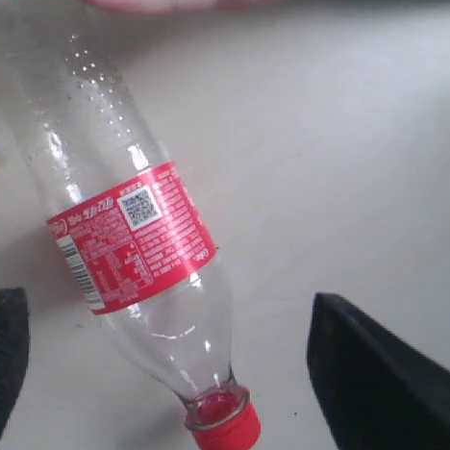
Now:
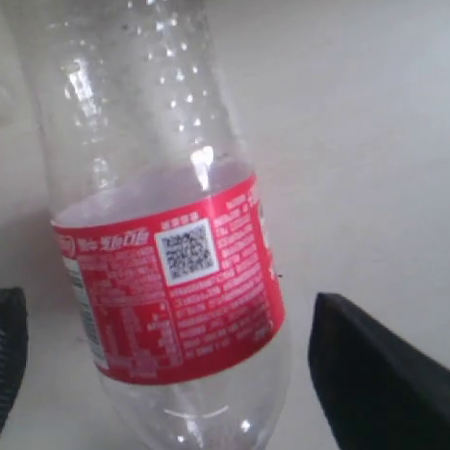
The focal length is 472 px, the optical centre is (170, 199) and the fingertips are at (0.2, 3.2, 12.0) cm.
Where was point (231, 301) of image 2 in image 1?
[175, 235]
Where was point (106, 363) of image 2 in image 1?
[102, 303]
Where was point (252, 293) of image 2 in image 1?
[188, 230]
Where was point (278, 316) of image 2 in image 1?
[210, 248]
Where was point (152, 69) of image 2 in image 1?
[94, 105]
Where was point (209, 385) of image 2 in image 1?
[176, 304]
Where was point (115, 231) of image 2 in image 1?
[91, 203]
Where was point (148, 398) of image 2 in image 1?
[137, 315]
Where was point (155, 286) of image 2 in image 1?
[124, 232]
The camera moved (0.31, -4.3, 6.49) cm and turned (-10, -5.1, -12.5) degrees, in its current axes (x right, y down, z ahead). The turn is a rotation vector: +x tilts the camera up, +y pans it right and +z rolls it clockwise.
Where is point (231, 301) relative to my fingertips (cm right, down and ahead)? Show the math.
In image 1: (175, 235)
Lens distortion: small
Corrected for the turn = (175, 235) rotated by (10, 5.1, 12.5) degrees = (218, 158)
Shift in y = 158 - 301 = -143 px
Pixels from centre = 158 - 199 = -41 px
Depth = (focal length * move down - pixels from centre * move ahead) / shift = (472 * (-4.3) - (-41) * 6.49) / (-143) = (-2029.6 - (-266.09)) / (-143) = -1763.51 / (-143) = 12.3 cm
Right of the camera = (x - centre x) * depth / focal length = (231 - 170) * 12.3 / 472 = 1.6 cm
Down from the camera = (y - centre y) * depth / focal length = (301 - 199) * 12.3 / 472 = 2.7 cm
Offset = (right, down, depth) - fingertips = (1.6, 2.7, 12.3) - (0.2, 3.2, 12.0) = (1.4, -0.5, 0.3) cm
Between the fingers? maybe
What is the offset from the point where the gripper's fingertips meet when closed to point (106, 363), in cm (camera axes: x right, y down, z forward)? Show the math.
In image 1: (102, 303)
Lens distortion: small
Corrected for the turn = (102, 303) rotated by (10, 5.1, 12.5) degrees = (134, 207)
Shift in y = 207 - 363 = -156 px
Pixels from centre = 207 - 199 = 8 px
Depth = (focal length * move down - pixels from centre * move ahead) / shift = (472 * (-4.3) - 8 * 6.49) / (-156) = (-2029.6 - 51.92) / (-156) = -2081.52 / (-156) = 13.3 cm
Right of the camera = (x - centre x) * depth / focal length = (106 - 170) * 13.3 / 472 = -1.8 cm
Down from the camera = (y - centre y) * depth / focal length = (363 - 199) * 13.3 / 472 = 4.6 cm
Offset = (right, down, depth) - fingertips = (-1.8, 4.6, 13.3) - (0.2, 3.2, 12.0) = (-2.0, 1.4, 1.3) cm
Between the fingers? no
